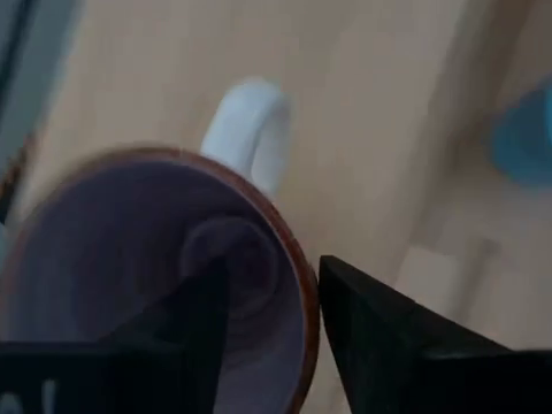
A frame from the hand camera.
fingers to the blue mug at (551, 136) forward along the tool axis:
0.12 m.
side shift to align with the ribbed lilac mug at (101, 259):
Left 0.06 m.
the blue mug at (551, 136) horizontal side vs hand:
Right.
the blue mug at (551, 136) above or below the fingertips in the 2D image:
Above.
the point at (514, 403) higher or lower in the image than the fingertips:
Lower.
